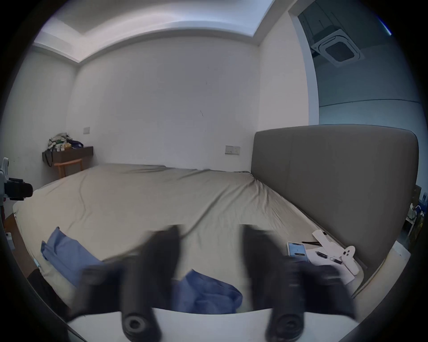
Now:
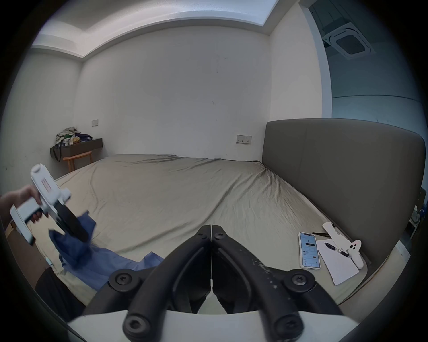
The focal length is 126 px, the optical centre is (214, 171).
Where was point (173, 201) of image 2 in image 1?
[159, 212]
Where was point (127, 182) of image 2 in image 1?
[115, 191]
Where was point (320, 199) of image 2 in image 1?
[309, 207]
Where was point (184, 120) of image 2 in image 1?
[173, 130]
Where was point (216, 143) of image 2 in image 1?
[205, 154]
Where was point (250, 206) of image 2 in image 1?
[236, 216]
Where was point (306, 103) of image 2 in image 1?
[293, 112]
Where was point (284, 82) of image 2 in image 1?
[272, 92]
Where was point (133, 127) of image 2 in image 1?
[124, 136]
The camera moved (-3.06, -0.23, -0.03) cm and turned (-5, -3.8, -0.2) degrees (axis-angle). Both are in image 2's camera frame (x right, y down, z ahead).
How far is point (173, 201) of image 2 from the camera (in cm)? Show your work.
In image 1: (159, 212)
Lens distortion: too large to triangulate
Estimated depth: about 57.4 cm
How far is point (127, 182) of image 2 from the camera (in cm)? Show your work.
In image 1: (115, 191)
Lens distortion: too large to triangulate
Estimated depth: about 70.2 cm
